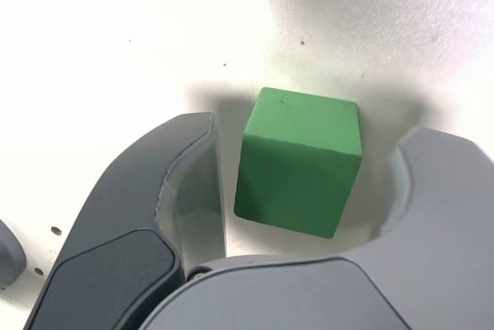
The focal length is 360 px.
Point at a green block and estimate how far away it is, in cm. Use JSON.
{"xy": [301, 143], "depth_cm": 11.7}
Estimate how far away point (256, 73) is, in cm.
15.1
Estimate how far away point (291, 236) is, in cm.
19.6
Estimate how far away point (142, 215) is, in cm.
7.9
